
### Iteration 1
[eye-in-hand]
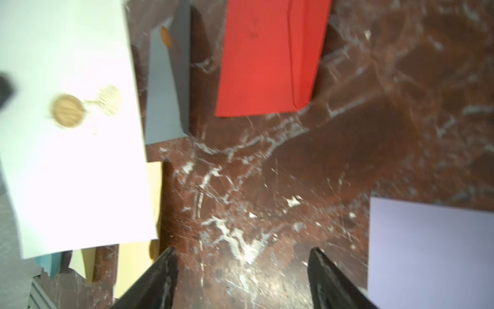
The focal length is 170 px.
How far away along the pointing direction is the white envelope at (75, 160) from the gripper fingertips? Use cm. 6.5 cm

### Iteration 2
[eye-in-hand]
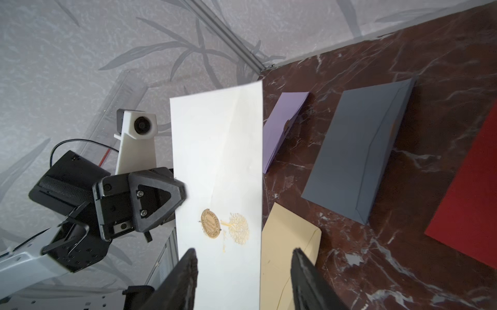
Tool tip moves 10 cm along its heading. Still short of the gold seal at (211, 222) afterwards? no
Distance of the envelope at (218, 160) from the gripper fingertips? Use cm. 7.2 cm
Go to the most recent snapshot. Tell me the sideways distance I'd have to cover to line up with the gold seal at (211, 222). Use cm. left by 2.9 cm
